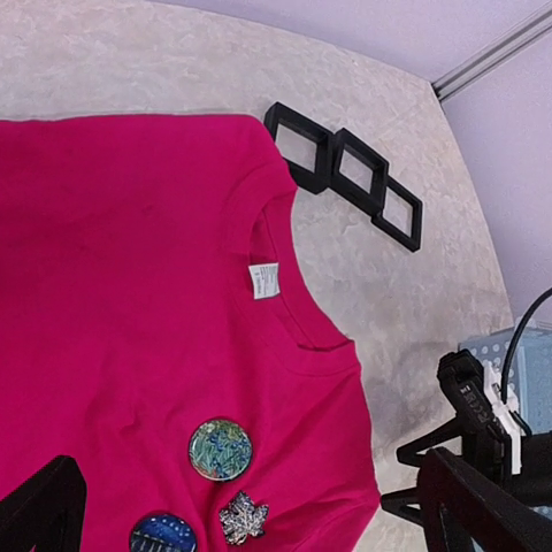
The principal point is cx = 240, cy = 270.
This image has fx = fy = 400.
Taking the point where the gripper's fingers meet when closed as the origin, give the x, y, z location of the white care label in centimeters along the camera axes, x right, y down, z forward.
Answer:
[1.7, -5.1, 20.1]
